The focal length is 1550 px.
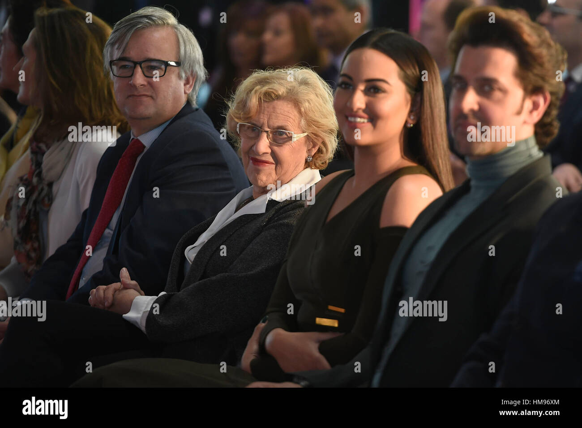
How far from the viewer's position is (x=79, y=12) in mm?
6711

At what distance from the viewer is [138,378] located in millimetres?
4023

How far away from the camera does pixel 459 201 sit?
3.51 m

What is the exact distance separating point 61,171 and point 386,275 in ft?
10.9

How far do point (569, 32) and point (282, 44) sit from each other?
11.9ft

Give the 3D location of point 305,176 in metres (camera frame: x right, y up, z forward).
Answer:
(0.04, 0.12, 4.80)

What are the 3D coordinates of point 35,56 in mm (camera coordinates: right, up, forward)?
(-1114, 685, 6762)

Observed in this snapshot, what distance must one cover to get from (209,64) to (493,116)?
6.57 meters

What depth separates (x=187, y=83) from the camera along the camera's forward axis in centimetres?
600

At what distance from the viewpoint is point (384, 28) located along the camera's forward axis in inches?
153

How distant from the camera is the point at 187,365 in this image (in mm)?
4184

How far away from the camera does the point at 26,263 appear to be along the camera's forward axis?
21.7ft

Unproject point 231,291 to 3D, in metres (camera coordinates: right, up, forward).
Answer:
(-0.17, -0.22, 4.41)

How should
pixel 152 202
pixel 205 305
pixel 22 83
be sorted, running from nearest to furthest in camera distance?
pixel 205 305 < pixel 152 202 < pixel 22 83

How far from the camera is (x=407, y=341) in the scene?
3.42 metres

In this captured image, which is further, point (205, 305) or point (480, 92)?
point (205, 305)

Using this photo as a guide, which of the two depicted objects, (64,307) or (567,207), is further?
(64,307)

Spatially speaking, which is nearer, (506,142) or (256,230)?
(506,142)

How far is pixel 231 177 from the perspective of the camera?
18.3 ft

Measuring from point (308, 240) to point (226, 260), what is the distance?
68 cm

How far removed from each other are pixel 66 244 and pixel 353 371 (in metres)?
2.76

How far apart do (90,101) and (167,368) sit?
2815 millimetres

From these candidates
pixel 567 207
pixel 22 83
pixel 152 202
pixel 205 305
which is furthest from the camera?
pixel 22 83
